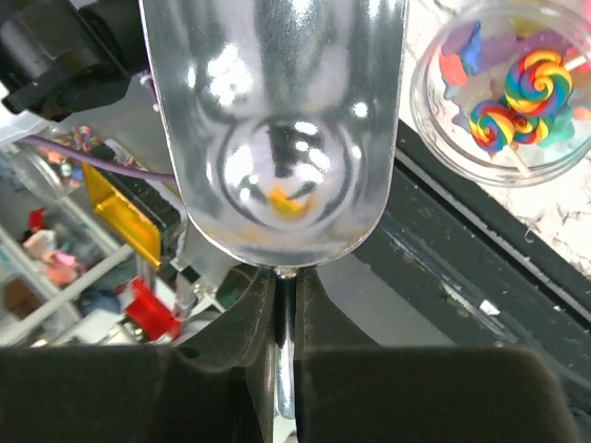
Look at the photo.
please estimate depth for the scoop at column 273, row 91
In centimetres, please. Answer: Roughly 10.9 cm.
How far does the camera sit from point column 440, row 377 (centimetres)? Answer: Somewhere near 3.2 cm.
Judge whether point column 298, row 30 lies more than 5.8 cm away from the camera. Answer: Yes.
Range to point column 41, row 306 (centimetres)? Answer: I'd say 184.6 cm.
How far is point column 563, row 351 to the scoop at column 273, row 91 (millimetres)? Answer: approx 335 mm
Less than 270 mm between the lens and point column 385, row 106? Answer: Yes.
